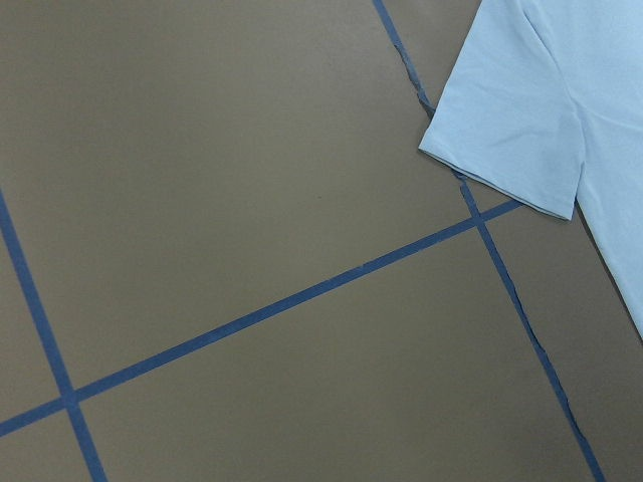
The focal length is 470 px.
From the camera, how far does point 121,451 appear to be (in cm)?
37.5

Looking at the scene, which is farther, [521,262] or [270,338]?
[521,262]

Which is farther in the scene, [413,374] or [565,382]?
[565,382]

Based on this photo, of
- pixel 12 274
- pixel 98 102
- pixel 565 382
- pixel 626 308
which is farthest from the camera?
pixel 626 308

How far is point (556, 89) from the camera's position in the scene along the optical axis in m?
0.517

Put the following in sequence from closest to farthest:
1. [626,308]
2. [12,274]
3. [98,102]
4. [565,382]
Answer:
[12,274] → [98,102] → [565,382] → [626,308]

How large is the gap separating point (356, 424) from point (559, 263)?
0.867 ft

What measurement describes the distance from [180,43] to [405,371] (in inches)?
14.74

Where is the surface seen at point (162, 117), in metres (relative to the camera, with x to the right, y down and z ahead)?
(-0.147, -0.116, 0.429)

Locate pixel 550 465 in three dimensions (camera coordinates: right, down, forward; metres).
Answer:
(0.216, 0.211, 0.442)

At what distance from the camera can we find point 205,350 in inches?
15.78

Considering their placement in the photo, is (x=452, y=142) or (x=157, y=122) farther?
(x=452, y=142)

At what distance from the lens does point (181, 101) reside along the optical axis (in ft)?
1.428

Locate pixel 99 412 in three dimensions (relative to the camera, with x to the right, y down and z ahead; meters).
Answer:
(-0.180, 0.136, 0.377)

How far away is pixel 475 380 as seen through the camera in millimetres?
443

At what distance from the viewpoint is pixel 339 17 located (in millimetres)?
483

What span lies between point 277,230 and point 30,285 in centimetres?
21.0

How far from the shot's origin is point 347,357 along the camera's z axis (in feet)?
1.387

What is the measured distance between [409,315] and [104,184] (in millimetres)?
300

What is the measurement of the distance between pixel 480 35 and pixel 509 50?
0.121 feet

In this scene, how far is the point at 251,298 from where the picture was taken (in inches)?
16.38

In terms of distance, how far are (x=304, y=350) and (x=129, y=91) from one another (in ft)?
0.935

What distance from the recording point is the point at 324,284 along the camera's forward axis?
1.413ft
